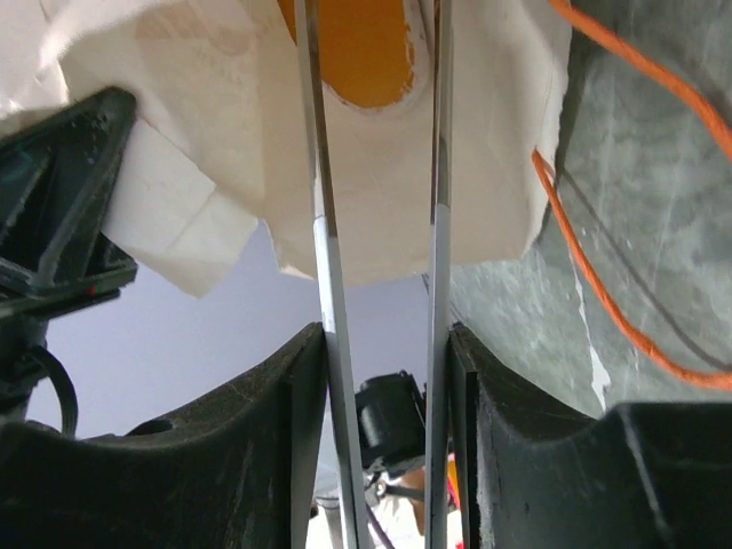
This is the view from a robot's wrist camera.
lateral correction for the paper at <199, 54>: Left
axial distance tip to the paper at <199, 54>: 0.12 meters
